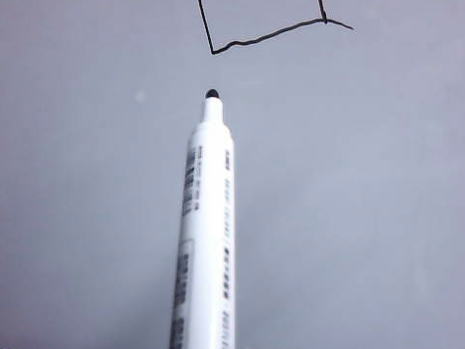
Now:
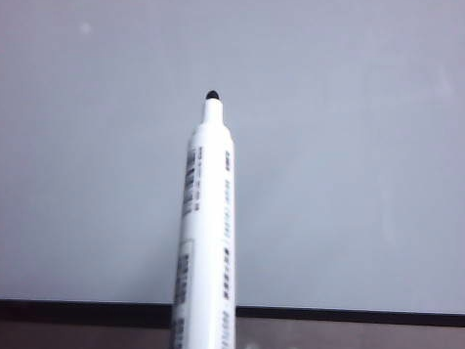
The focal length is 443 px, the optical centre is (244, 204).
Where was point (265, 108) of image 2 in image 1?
[319, 227]
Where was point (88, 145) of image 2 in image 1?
[151, 240]
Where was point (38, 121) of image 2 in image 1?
[108, 216]
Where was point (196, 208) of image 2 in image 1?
moved
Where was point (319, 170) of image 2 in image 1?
[368, 284]
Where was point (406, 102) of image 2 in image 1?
[456, 236]
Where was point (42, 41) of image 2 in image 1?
[119, 154]
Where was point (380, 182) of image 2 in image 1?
[427, 301]
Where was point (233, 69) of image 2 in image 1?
[292, 193]
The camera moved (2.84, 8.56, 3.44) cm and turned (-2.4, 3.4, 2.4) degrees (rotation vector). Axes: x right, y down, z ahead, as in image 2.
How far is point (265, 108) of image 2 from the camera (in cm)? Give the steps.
Match in image 1: (319, 227)
Lens distortion: small
Corrected for the turn = (319, 227) rotated by (2.4, -3.4, -2.4) degrees = (293, 206)
Parallax in y = 206 − 108 = 98 px
Pixels from centre = 206 − 204 = 2 px
Depth = (focal length × move down − pixels from centre × move ahead) ÷ parallax = (443 × 8.56 − 2 × 3.44) ÷ 98 = (3792.08 − 6.88) ÷ 98 = 3785.2 ÷ 98 = 38.6 cm
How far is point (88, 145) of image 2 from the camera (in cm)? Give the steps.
Match in image 1: (151, 240)
Lens distortion: small
Corrected for the turn = (151, 240) rotated by (2.4, -3.4, -2.4) degrees = (125, 226)
Parallax in y = 226 − 145 = 81 px
Pixels from centre = 226 − 204 = 22 px
Depth = (focal length × move down − pixels from centre × move ahead) ÷ parallax = (443 × 8.56 − 22 × 3.44) ÷ 81 = (3792.08 − 75.68) ÷ 81 = 3716.4 ÷ 81 = 45.9 cm
